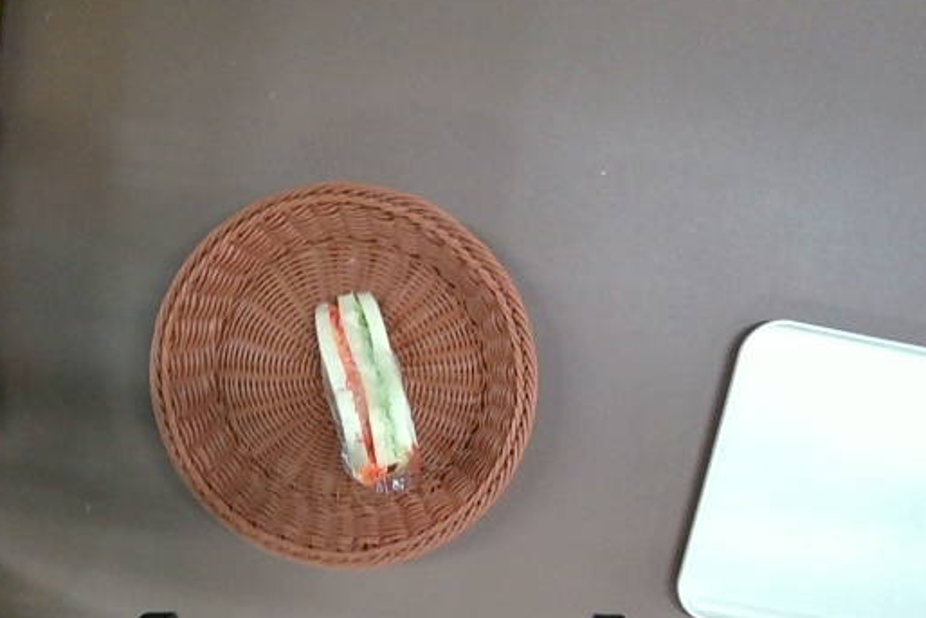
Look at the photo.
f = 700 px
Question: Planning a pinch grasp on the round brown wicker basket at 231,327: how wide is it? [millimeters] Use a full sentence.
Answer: In reality, the round brown wicker basket at 231,327 is 295 millimeters wide.

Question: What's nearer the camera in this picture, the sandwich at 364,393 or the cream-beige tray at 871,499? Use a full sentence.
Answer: Looking at the sandwich at 364,393 and the cream-beige tray at 871,499, what sits nearer the lens is the sandwich.

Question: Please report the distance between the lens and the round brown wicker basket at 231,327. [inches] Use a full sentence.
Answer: The range from the camera to the round brown wicker basket at 231,327 is 22.3 inches.

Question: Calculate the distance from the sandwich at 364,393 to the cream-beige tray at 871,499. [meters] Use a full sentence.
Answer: The sandwich at 364,393 and the cream-beige tray at 871,499 sit about 0.440 meters from each other.

